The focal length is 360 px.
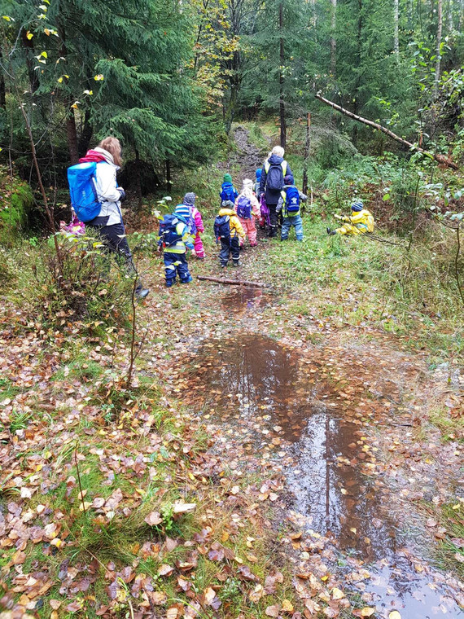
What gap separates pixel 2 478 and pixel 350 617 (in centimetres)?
283

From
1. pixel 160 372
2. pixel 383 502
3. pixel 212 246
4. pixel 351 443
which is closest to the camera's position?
pixel 383 502

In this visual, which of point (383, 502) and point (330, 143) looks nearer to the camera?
point (383, 502)

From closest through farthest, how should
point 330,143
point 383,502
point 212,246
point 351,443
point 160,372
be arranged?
1. point 383,502
2. point 351,443
3. point 160,372
4. point 212,246
5. point 330,143

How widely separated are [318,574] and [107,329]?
13.4 feet

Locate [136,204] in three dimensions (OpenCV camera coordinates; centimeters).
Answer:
(-331, -362, 1246)

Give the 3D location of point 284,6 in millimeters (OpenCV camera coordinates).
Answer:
(2220, -12786, 15227)

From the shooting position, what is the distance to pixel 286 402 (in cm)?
479

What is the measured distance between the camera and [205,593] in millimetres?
2510

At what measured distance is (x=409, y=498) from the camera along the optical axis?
3.37 meters

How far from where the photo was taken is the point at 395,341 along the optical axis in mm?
6141

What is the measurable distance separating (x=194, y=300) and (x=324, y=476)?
5.06 m

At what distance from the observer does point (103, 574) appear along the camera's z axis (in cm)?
245

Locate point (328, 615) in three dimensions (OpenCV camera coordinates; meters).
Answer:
(0.67, 2.13, 2.51)

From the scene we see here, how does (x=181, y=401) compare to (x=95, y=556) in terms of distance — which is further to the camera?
(x=181, y=401)

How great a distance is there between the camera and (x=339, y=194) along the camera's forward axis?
13734 mm

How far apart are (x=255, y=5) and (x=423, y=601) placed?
98.7ft

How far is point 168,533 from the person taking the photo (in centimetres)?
282

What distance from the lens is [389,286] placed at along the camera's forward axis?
771 cm

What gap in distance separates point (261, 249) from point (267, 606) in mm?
9872

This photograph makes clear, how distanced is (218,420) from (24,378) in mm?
2337

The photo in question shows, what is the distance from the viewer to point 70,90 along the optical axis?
29.6 ft

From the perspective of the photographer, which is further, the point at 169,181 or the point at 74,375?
the point at 169,181
